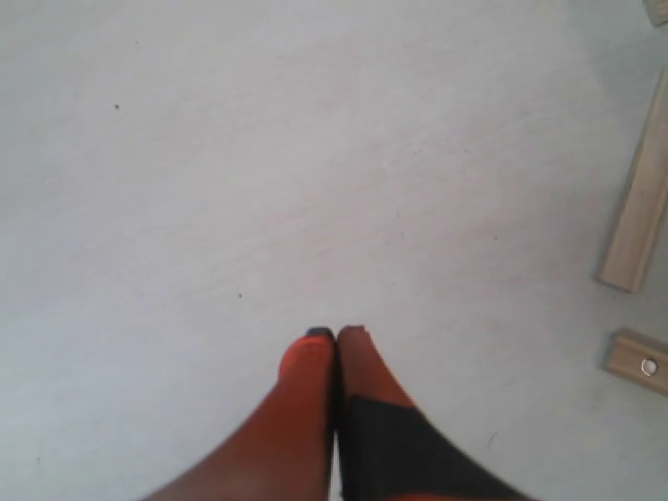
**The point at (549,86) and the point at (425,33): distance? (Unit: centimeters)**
6.7 cm.

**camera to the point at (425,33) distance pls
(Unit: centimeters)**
26.1 cm.

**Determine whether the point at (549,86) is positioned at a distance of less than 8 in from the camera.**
No.

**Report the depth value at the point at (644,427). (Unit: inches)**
9.5 in.

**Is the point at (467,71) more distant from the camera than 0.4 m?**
No.

